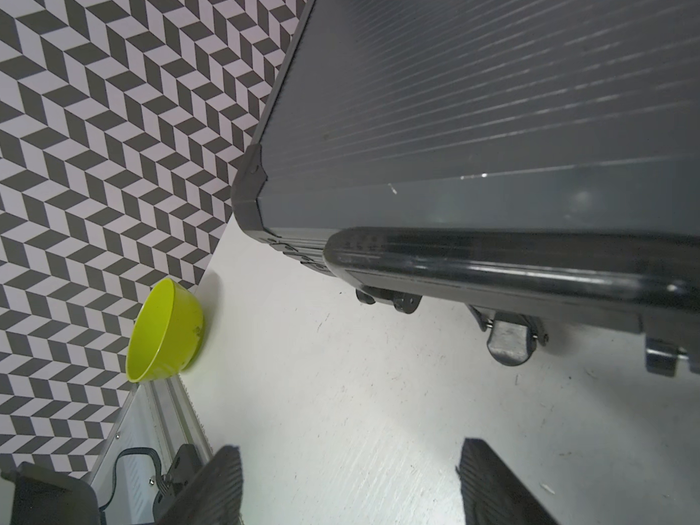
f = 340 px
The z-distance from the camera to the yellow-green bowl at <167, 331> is 33.7 cm.
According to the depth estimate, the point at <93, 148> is 38.3 cm from the camera.
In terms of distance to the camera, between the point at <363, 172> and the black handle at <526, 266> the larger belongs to the point at <363, 172>.
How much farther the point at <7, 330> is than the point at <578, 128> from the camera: 28.5 cm.
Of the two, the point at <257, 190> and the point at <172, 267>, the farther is the point at <172, 267>.
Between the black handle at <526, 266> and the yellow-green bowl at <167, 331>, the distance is 35.1 cm.
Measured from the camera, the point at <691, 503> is 13.0 cm away.
